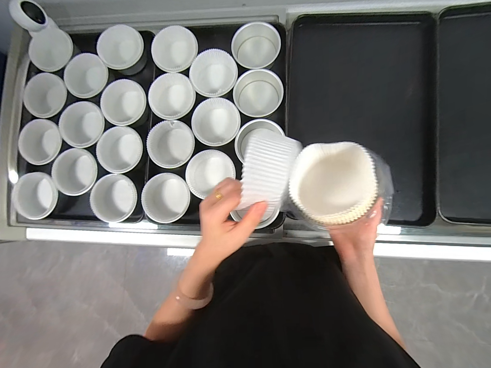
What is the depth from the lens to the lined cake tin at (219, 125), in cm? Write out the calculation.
Opposite edges: (191, 122), (240, 122)
Real size across the line of sight ≈ 14.8 cm
Apparent size = 240 − 191 = 49 px
Focal length ≈ 210 px
Depth = focal length × real size ÷ apparent size = 210 × 14.8 ÷ 49 = 63.4 cm
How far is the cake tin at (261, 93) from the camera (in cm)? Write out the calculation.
Opposite edges: (232, 93), (284, 93)
Real size across the line of sight ≈ 15.4 cm
Apparent size = 284 − 232 = 52 px
Depth = focal length × real size ÷ apparent size = 210 × 15.4 ÷ 52 = 62.2 cm
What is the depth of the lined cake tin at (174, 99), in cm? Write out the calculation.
Opposite edges: (147, 96), (196, 96)
Real size across the line of sight ≈ 14.8 cm
Apparent size = 196 − 147 = 49 px
Depth = focal length × real size ÷ apparent size = 210 × 14.8 ÷ 49 = 63.4 cm
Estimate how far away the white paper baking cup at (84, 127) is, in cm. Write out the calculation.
Opposite edges: (82, 101), (82, 148)
Real size across the line of sight ≈ 14.9 cm
Apparent size = 148 − 101 = 47 px
Depth = focal length × real size ÷ apparent size = 210 × 14.9 ÷ 47 = 66.6 cm
